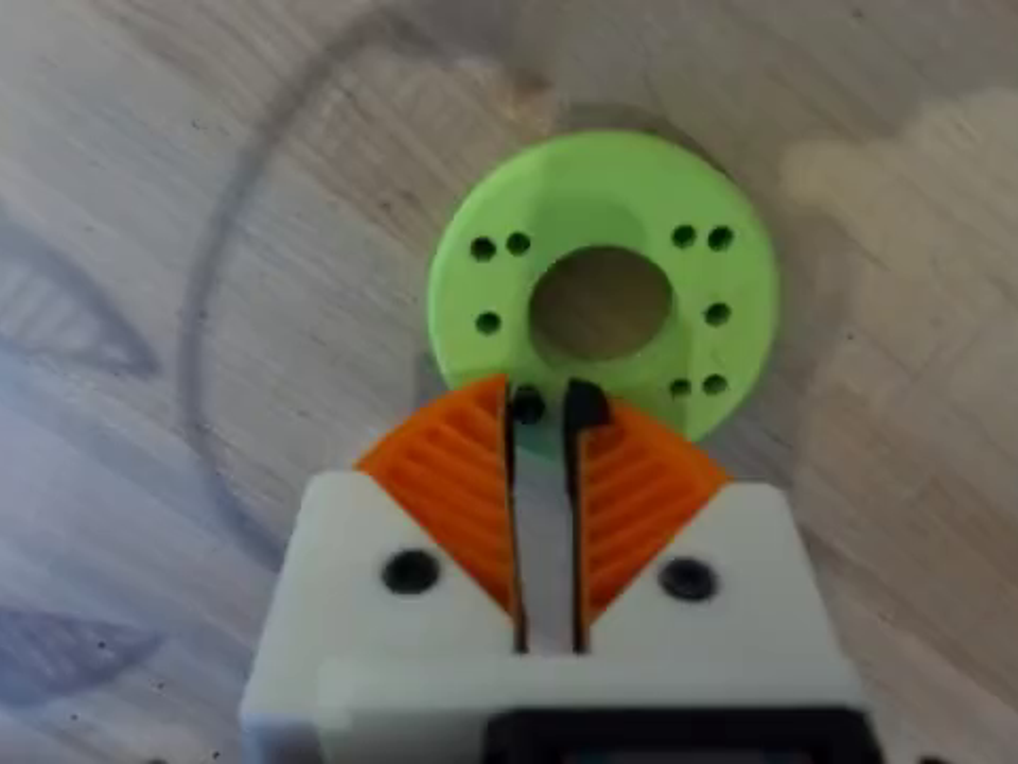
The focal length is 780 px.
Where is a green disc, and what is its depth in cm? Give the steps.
Position in the image: (599, 189)
Endpoints: (429, 307), (775, 272)
Apparent size = sqrt((775 - 429)**2 + (307 - 272)**2) = 348 px
Actual size ~ 8.7 cm
Depth = focal length * actual size / apparent size = 780 * 8.7 / 348 = 19.5 cm
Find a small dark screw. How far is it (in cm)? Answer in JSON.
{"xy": [410, 574], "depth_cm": 14.0}
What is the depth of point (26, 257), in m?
0.213
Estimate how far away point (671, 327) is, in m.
0.203
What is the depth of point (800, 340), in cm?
21.7
